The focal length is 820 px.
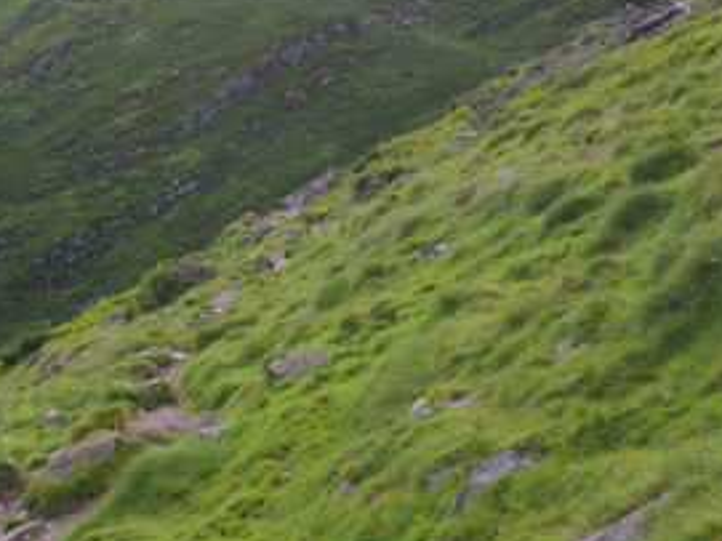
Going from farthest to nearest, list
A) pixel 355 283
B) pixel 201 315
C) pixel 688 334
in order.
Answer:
pixel 201 315, pixel 355 283, pixel 688 334

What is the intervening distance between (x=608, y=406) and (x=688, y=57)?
73.1 ft

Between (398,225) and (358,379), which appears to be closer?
(358,379)

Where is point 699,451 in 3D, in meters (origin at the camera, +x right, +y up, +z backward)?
(4.10, -2.18, -11.35)

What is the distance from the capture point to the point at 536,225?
73.1ft

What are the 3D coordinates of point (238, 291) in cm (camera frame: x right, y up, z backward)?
(-563, -94, -3708)

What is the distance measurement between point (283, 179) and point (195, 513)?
61.4 meters

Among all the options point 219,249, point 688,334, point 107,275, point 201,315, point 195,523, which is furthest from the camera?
point 107,275

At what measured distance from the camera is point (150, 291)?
42468 millimetres

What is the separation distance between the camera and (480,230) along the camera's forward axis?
25.1 meters

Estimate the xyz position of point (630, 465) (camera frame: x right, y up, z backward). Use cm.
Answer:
(344, -250, -1192)

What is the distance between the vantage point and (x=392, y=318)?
23.0m

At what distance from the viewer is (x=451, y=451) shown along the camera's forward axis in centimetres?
1457

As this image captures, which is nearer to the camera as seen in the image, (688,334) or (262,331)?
(688,334)

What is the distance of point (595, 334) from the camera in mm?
15725

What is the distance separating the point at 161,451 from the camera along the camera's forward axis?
20.9 m

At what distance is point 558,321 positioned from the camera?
16.8 m

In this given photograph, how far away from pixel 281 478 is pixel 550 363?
629 centimetres

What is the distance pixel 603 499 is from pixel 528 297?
7.29 m

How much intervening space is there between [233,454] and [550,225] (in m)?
9.82

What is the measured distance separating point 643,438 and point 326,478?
6544mm

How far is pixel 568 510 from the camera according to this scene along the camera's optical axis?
11921 millimetres

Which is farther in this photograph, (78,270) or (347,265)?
(78,270)
